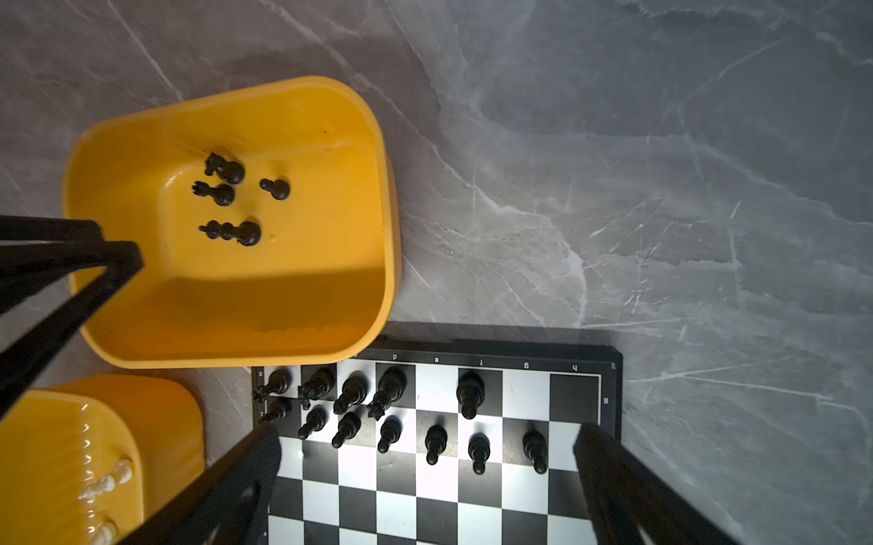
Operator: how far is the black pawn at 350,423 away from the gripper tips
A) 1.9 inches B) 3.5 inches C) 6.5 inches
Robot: C)
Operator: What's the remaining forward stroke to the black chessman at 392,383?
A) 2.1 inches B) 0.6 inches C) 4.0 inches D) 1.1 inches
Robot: C)
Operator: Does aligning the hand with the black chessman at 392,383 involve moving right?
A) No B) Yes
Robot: A)
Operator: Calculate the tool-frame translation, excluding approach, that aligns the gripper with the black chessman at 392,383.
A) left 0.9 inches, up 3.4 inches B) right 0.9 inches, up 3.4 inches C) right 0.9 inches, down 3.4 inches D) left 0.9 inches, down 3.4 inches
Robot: D)
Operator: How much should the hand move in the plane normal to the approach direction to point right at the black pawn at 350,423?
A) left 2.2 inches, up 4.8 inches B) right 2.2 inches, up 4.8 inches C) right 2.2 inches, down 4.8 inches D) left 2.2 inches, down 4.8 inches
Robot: D)
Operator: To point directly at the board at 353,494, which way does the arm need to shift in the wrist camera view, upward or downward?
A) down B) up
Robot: A)
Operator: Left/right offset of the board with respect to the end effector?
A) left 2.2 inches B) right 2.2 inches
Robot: A)
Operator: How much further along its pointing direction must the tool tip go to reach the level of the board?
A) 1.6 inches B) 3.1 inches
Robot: B)
